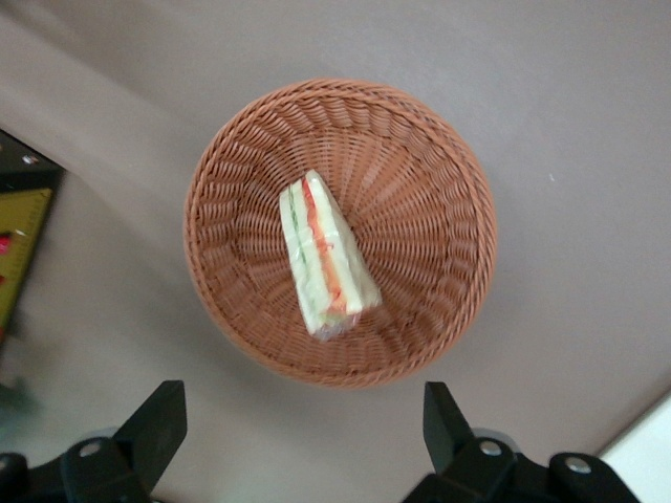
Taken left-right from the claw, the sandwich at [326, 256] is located 3 mm right.
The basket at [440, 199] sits 276 mm from the gripper's fingertips.
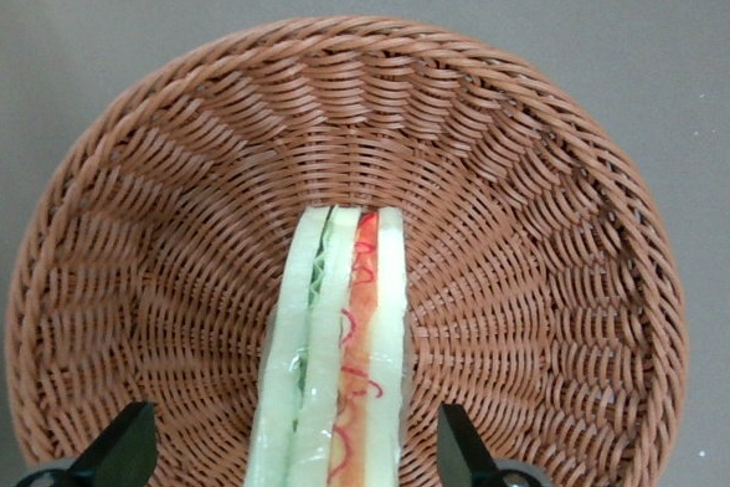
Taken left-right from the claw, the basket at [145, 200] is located 78 mm left.
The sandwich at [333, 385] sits 14 mm from the gripper's fingertips.
